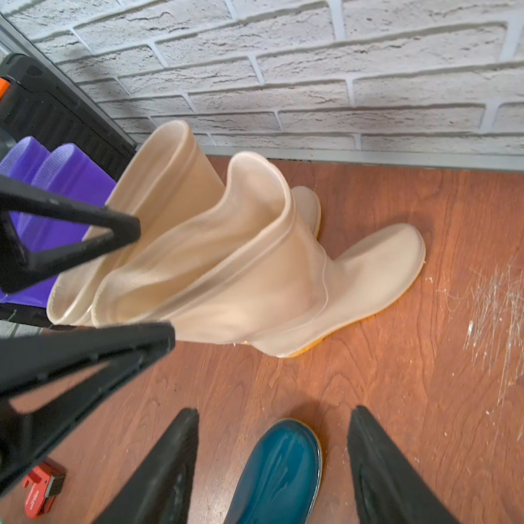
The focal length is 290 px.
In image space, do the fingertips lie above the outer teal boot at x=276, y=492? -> Yep.
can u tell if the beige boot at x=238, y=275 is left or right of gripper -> The beige boot at x=238, y=275? left.
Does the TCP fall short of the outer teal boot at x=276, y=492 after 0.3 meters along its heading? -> Nope.
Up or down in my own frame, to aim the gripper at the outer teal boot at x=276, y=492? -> It's down in the gripper's frame.
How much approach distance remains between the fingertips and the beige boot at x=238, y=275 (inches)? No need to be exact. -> 4 inches forward.
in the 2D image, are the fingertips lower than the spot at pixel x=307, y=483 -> Nope.
